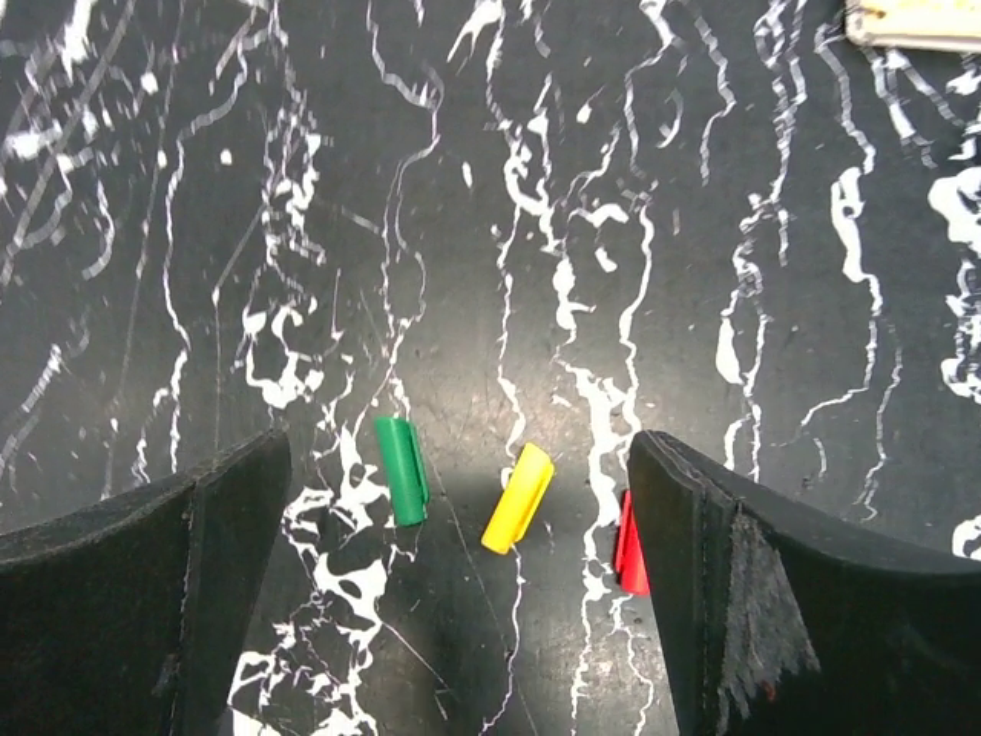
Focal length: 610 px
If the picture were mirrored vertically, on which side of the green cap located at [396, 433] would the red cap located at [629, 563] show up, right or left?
Right.
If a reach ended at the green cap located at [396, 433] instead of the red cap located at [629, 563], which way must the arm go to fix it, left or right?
Right.
